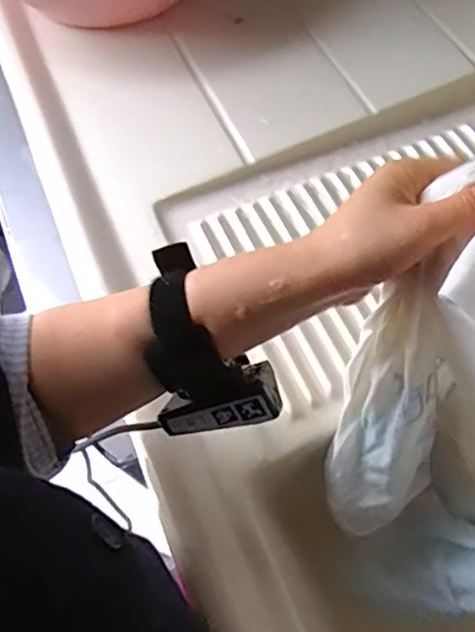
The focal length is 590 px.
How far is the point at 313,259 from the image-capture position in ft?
1.029

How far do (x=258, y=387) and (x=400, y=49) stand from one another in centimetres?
49.4

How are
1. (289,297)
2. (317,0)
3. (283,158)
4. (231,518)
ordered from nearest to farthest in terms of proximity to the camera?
(289,297) → (231,518) → (283,158) → (317,0)

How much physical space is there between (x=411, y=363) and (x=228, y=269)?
13.0cm

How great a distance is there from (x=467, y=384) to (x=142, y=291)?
20.9 cm

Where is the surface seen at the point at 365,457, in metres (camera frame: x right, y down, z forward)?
(0.093, 0.099, 0.443)

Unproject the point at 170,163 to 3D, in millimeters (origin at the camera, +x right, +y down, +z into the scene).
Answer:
(-63, -145, 547)

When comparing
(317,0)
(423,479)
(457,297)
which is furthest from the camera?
(317,0)

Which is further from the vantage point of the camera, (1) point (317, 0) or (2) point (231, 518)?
(1) point (317, 0)

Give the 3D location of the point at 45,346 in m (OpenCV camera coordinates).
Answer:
(-0.102, 0.015, 0.329)

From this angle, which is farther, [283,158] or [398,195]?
[283,158]

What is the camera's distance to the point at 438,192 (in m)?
0.307

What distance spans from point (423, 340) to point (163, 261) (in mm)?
163

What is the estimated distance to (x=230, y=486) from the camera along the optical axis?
0.437 metres

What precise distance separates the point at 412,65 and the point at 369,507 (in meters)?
0.488

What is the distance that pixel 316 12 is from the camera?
633 millimetres

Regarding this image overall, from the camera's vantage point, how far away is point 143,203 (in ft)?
1.785

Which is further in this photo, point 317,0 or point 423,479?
point 317,0

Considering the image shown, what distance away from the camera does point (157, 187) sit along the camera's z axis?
21.42 inches

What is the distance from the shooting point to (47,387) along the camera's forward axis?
33.0 cm

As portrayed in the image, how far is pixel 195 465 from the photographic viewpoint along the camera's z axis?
1.419 ft

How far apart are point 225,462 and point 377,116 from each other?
0.350 metres

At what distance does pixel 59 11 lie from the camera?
60.1 centimetres
